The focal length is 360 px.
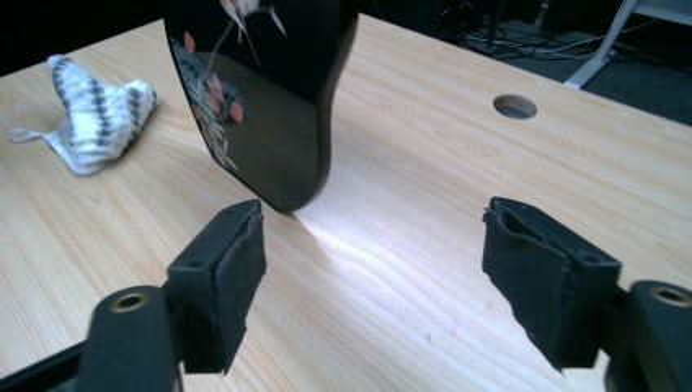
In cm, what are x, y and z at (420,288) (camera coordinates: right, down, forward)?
(5.6, 6.9, 26.7)

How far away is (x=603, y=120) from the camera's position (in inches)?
15.61

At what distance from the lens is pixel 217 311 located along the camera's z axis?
6.7cm

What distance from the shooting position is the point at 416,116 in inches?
15.89

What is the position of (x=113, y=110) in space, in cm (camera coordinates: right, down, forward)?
(-23.3, -8.6, 35.4)

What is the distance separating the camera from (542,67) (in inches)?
66.31

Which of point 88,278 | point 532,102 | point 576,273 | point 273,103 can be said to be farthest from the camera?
point 532,102

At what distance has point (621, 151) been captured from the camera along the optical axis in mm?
363

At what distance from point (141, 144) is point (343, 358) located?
1.014 ft

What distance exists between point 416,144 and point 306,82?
203 mm

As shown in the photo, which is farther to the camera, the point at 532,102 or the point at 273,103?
the point at 532,102

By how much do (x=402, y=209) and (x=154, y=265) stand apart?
0.693 ft

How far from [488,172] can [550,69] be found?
1.675 meters

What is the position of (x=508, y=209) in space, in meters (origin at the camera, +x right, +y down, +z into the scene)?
(0.041, 0.003, 0.089)

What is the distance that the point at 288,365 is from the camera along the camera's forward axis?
23.3cm

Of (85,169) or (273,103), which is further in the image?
(85,169)

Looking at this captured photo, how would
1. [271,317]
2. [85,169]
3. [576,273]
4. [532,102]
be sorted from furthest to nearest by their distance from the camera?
[532,102] → [85,169] → [271,317] → [576,273]

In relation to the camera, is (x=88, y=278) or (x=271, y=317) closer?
(x=271, y=317)

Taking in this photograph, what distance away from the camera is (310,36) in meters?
0.177

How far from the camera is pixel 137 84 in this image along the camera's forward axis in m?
0.387

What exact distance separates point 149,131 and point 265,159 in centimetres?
20.0

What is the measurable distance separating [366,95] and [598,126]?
10.29 inches

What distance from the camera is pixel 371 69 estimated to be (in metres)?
0.473
